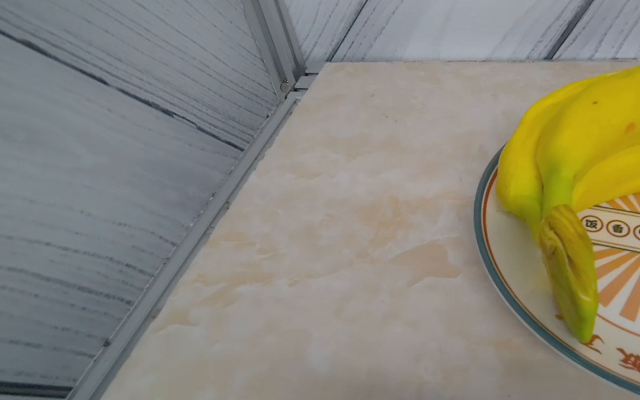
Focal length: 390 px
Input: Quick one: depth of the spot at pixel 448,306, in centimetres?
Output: 18.8 cm
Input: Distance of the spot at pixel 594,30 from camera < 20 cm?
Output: no
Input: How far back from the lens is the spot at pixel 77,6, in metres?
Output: 0.317 m
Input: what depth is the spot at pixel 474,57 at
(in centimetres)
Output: 39.2 cm
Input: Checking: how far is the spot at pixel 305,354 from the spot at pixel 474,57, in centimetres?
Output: 33.2 cm
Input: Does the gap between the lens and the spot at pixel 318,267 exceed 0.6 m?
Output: no
